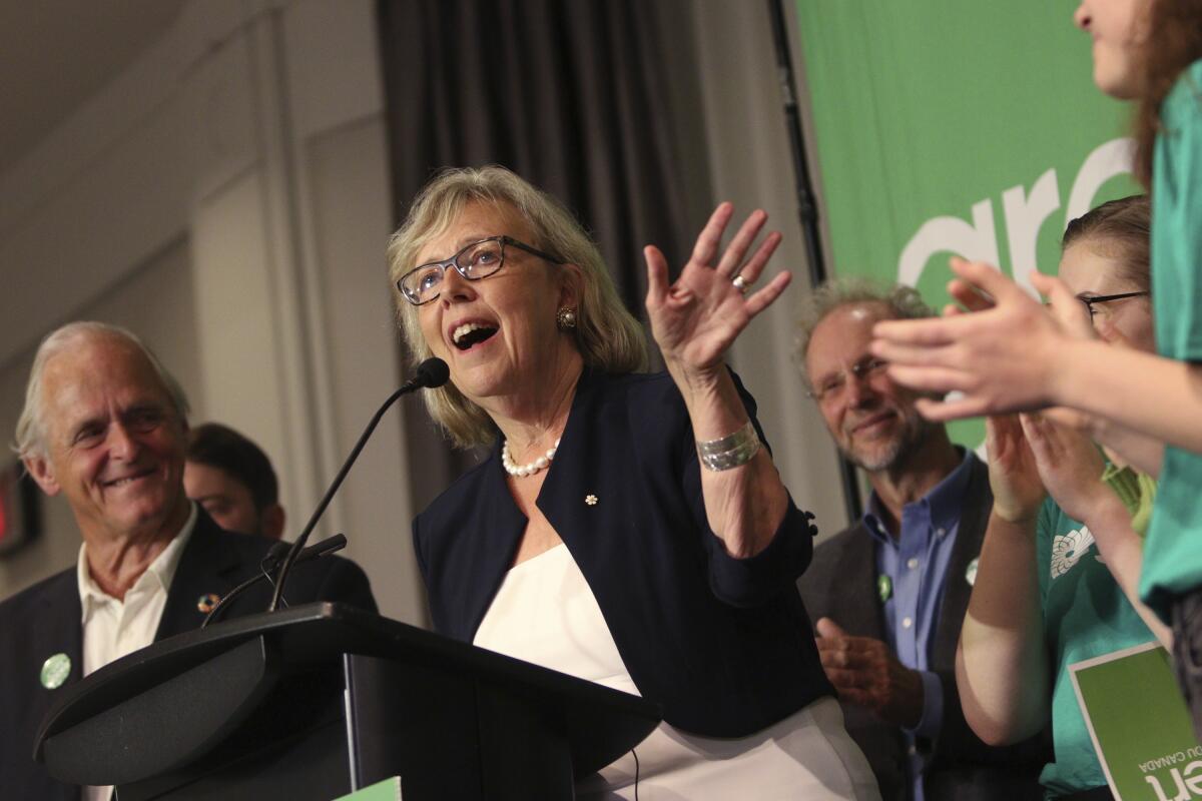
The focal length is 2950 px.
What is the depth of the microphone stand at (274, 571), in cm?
236.0
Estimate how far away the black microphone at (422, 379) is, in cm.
239.3
